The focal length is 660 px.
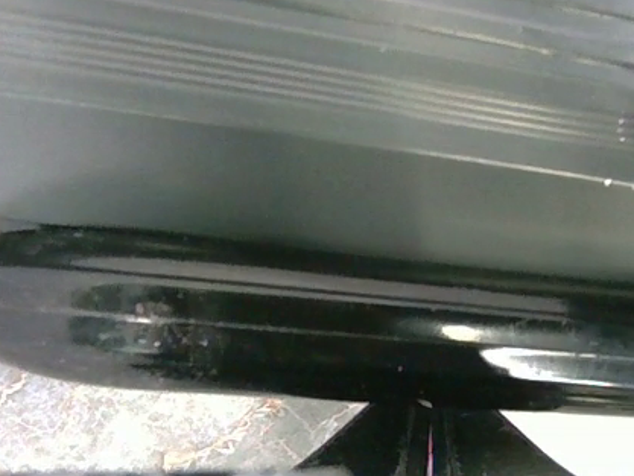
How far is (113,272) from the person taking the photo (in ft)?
0.23

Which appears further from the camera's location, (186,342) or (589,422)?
(589,422)

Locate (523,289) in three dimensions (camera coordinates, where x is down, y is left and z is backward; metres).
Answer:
(0.006, -0.023, -0.071)

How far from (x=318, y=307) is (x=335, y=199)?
0.01 m

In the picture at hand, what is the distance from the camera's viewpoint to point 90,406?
0.16 m

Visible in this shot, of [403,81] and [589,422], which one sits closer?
[403,81]

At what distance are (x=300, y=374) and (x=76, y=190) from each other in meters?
0.03

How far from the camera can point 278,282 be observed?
6.9cm

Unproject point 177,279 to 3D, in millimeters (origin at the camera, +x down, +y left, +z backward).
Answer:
(4, 13, -68)

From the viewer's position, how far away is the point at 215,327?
0.07m

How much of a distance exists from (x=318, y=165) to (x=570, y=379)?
3.6 cm

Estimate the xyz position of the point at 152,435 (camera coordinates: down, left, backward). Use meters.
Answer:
(0.048, 0.038, -0.164)

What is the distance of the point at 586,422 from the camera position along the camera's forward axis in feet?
0.55

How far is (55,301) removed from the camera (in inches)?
2.71

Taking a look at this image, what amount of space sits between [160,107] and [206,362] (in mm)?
25

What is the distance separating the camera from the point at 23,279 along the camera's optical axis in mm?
70

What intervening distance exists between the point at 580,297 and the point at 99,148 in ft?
0.17

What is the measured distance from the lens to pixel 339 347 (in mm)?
68

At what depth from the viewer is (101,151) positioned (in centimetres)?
6.7

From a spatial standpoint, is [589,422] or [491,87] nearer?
[491,87]

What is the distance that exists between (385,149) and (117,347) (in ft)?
0.11
